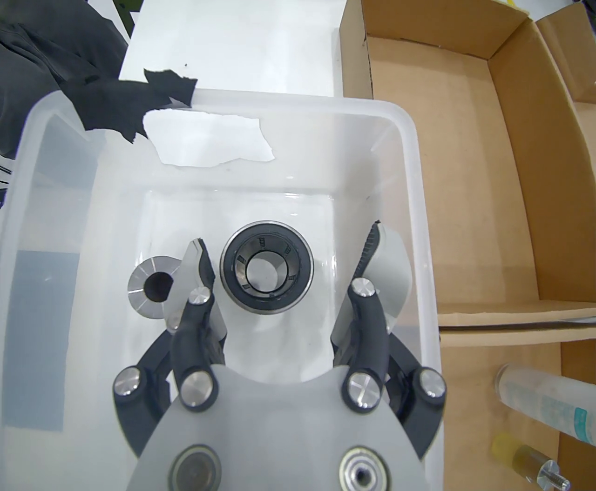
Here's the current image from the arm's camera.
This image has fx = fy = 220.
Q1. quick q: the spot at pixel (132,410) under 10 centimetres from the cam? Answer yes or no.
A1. Yes.

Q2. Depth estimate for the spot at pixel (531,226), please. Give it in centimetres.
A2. 21.6 centimetres.

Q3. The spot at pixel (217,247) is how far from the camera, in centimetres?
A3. 19.2 centimetres.

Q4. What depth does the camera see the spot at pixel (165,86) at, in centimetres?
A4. 10.3 centimetres.

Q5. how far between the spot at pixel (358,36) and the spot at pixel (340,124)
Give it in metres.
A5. 0.129 metres.

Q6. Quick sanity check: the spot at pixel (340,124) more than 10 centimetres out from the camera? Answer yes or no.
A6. Yes.

